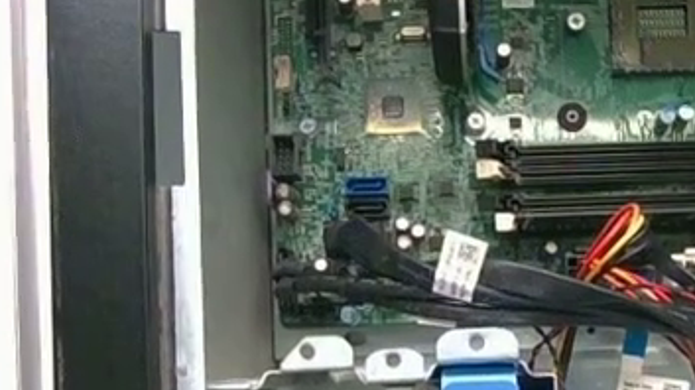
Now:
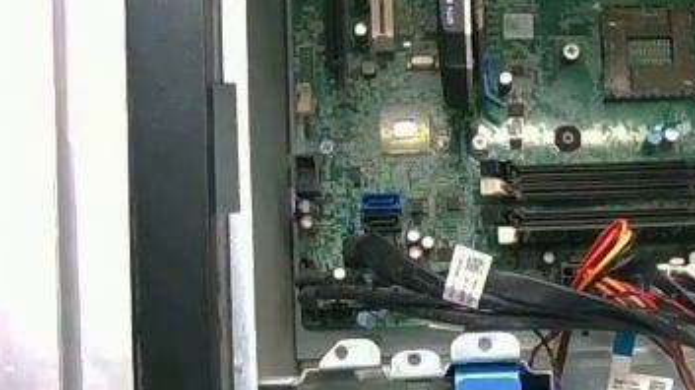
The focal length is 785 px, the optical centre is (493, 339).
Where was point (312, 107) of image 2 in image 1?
[291, 82]
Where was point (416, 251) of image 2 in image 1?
[405, 240]
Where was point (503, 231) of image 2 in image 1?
[500, 218]
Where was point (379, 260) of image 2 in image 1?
[362, 250]
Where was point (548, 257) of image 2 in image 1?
[550, 246]
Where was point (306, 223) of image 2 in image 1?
[284, 209]
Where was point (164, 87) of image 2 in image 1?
[92, 34]
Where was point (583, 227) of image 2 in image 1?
[590, 213]
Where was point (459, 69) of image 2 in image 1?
[451, 35]
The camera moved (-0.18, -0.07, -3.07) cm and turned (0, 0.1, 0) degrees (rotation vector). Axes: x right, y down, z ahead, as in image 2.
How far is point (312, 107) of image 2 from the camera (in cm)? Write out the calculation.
In image 1: (291, 82)
Lens distortion: small
With the camera's turn undone = (291, 82) rotated by (0, -0.1, 0) degrees = (290, 82)
Disparity in y = 82 - 107 = -25 px
Pixels from centre = 82 - 339 = -257 px
Depth = (focal length × move down - pixels from centre × move ahead) / disparity = (785 × (-0.07) - (-257) × (-3.07)) / (-25) = (-54.95 - 788.99) / (-25) = -843.94 / (-25) = 33.8 cm
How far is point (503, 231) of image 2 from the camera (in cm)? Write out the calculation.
In image 1: (500, 218)
Lens distortion: small
With the camera's turn undone = (500, 218) rotated by (0, -0.1, 0) degrees = (499, 218)
Disparity in y = 218 - 231 = -13 px
Pixels from centre = 218 - 339 = -121 px
Depth = (focal length × move down - pixels from centre × move ahead) / disparity = (785 × (-0.07) - (-121) × (-3.07)) / (-13) = (-54.95 - 371.47) / (-13) = -426.42 / (-13) = 32.8 cm
